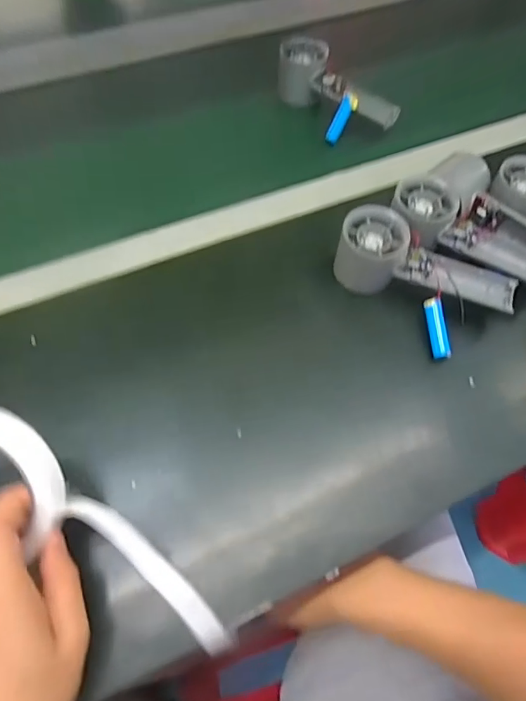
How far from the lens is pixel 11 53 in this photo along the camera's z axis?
2.336 ft

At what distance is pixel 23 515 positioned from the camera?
0.867ft

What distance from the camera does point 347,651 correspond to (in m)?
0.476

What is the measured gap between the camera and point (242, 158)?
0.598 m

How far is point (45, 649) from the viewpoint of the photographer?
25.0cm

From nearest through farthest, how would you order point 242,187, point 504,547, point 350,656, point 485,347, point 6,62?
point 485,347
point 350,656
point 242,187
point 6,62
point 504,547

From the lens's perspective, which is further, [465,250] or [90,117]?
[90,117]

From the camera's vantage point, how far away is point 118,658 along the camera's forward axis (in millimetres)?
313

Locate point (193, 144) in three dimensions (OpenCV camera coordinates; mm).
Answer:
(-89, -263, 592)

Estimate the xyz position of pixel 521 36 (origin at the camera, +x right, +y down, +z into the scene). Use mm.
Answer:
(378, -459, 678)

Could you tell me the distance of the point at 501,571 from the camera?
0.984 metres

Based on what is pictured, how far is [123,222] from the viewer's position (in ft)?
1.942

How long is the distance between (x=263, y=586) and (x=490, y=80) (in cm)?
79.9

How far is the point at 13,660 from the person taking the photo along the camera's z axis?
0.238 meters

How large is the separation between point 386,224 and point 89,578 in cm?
36.4

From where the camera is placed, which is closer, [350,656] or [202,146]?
[350,656]

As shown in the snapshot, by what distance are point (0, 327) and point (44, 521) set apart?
17.7 cm

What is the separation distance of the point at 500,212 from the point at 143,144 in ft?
1.383

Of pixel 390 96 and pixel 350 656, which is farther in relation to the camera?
pixel 390 96

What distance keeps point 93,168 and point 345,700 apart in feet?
2.055

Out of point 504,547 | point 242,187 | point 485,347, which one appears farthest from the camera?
point 504,547

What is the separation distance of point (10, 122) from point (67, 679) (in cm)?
52.9

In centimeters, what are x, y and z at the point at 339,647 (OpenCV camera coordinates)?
(8.1, 31.1, 48.7)
